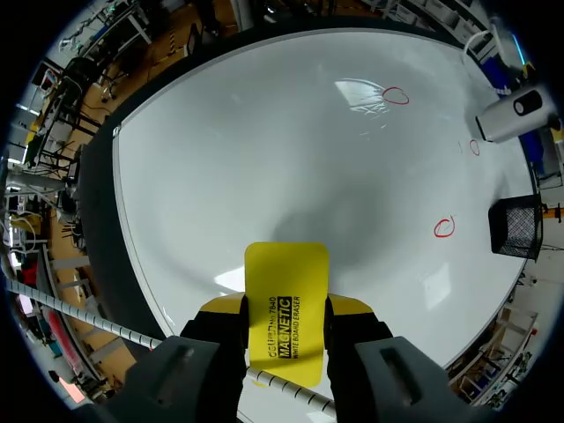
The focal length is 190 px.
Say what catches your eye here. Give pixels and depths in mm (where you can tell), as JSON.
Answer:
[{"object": "probe", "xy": [515, 114]}, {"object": "eraser", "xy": [284, 312], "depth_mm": 93}]

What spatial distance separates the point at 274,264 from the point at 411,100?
243mm

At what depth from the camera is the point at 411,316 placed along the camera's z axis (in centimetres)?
15.1

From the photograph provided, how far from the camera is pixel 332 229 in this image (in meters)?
0.16

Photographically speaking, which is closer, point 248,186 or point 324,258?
point 324,258

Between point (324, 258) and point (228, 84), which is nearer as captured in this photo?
point (324, 258)

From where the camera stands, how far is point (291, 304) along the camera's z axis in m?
0.09

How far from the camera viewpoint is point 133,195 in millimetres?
169

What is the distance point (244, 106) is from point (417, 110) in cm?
20.6

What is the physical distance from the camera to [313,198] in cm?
16.1

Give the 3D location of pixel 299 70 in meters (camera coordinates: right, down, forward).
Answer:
(0.015, -0.169, 0.167)

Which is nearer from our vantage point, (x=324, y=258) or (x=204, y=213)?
(x=324, y=258)

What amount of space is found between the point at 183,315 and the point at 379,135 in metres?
0.28

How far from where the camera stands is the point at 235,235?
0.532 feet

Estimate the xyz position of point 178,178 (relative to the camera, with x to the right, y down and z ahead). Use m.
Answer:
(-0.112, -0.039, 0.167)

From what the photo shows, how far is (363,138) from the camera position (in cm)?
16.1

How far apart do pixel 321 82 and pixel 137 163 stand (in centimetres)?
23.9

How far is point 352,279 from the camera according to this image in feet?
0.51
